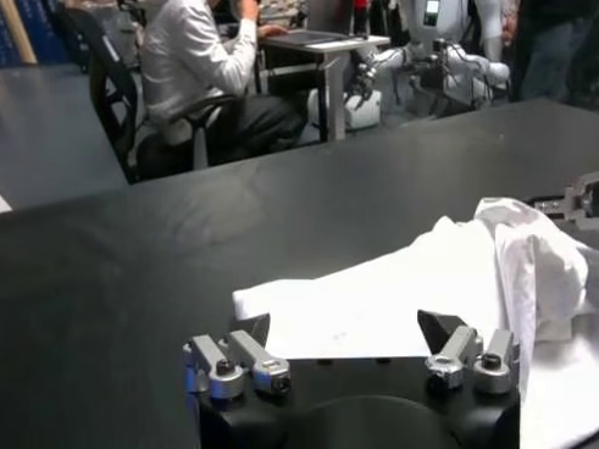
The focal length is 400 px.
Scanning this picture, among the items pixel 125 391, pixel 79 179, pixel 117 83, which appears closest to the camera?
pixel 125 391

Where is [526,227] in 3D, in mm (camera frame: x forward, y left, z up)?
(278, -165, -2)

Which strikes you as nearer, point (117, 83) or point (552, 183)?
point (552, 183)

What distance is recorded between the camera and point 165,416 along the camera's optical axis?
0.913 feet

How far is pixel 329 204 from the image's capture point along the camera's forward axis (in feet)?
1.611

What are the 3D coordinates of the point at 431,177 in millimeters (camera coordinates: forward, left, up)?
(529, -178, 63)

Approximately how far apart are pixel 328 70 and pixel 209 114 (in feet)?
1.810

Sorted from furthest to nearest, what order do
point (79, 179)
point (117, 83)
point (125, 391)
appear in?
point (79, 179), point (117, 83), point (125, 391)

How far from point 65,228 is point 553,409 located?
51.5cm

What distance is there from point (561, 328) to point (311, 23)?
5.992 ft

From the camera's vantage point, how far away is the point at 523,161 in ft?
1.801

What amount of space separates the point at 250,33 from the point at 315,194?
1183mm

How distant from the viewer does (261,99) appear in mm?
1675

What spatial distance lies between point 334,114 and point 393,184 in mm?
1337

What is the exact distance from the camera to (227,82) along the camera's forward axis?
144.6 centimetres

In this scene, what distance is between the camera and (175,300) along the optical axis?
37.3 centimetres

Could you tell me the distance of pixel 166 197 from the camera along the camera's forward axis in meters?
0.538

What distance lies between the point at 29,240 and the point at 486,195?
536 millimetres

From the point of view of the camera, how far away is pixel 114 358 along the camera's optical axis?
32.5 centimetres

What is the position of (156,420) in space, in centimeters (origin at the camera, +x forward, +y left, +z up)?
(27.7, 9.6, -13.2)

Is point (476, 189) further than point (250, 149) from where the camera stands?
No

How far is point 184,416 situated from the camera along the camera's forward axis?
27.7 centimetres

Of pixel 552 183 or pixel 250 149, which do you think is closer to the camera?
pixel 552 183
